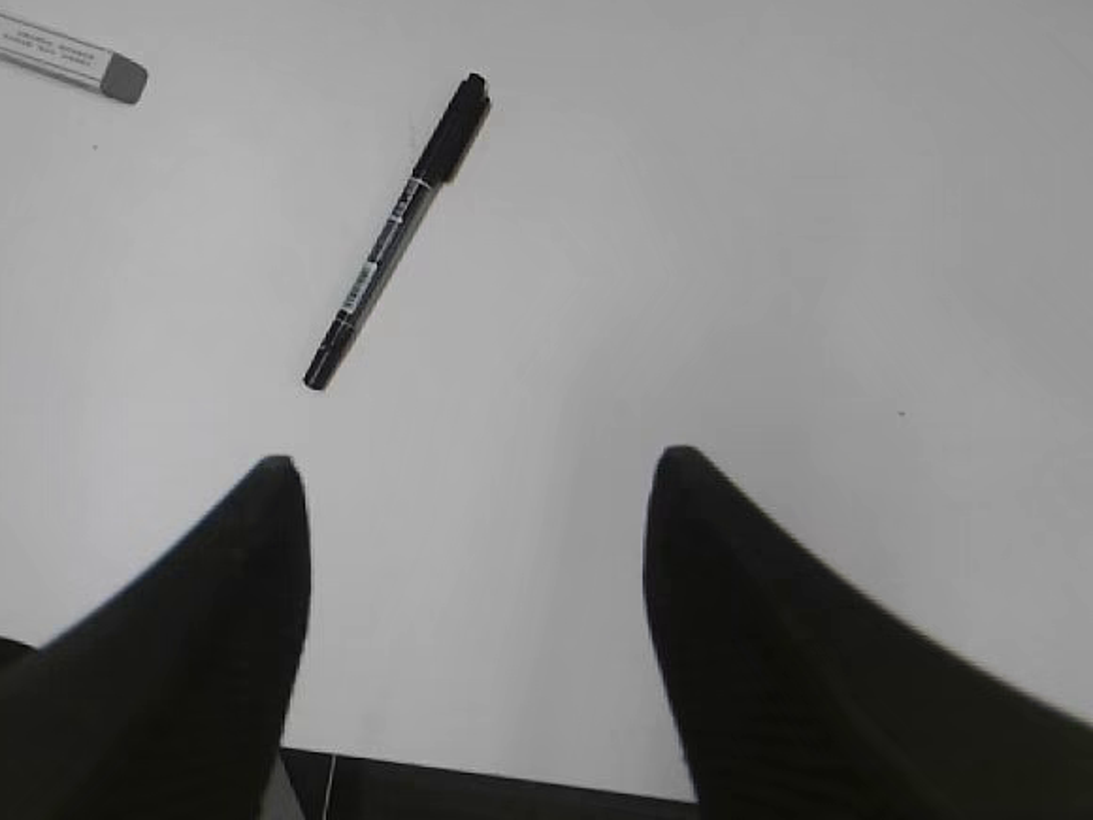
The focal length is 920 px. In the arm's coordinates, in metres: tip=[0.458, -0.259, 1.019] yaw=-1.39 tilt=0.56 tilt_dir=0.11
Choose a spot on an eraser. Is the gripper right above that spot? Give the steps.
Eraser: pixel (51, 51)
Spot straight below the gripper: (447, 479)
Error right in the image ≈ -0.147 m
Error up in the image ≈ 0.162 m
Image right, in the arm's axes = (cos(yaw), sin(yaw)) = (cos(-1.39), sin(-1.39)) = (0.180, -0.984)
Image up, in the arm's axes = (-sin(yaw), cos(yaw)) = (0.984, 0.180)
Move = error right * image right + error up * image up = -0.147 * (0.180, -0.984) + 0.162 * (0.984, 0.180) = (0.133, 0.174) m
Goal = tip + move = (0.458, -0.259) + (0.133, 0.174) = (0.591, -0.085) m
Length of the move = sqrt(0.133^2 + 0.174^2) = 0.219 m
Lined up (within 0.02 m)? 0.219 >= 0.02, so no
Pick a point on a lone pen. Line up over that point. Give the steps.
Lone pen: pixel (394, 230)
Spot straight below the gripper: (447, 479)
Error right in the image ≈ -0.020 m
Error up in the image ≈ 0.096 m
Image right, in the arm's axes = (cos(yaw), sin(yaw)) = (cos(-1.39), sin(-1.39)) = (0.180, -0.984)
Image up, in the arm's axes = (-sin(yaw), cos(yaw)) = (0.984, 0.180)
Move = error right * image right + error up * image up = -0.020 * (0.180, -0.984) + 0.096 * (0.984, 0.180) = (0.091, 0.037) m
Goal = tip + move = (0.458, -0.259) + (0.091, 0.037) = (0.549, -0.222) m
Length of the move = sqrt(0.091^2 + 0.037^2) = 0.098 m
Lined up before the move (within 0.02 m)? 0.098 >= 0.02, so no
